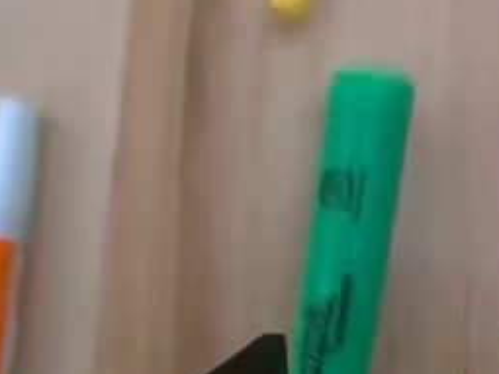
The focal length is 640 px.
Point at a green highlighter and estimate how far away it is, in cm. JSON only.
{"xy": [372, 93], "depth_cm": 12.5}
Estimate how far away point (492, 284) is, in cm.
14.6
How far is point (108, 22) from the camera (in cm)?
13.9
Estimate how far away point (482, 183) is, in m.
0.146
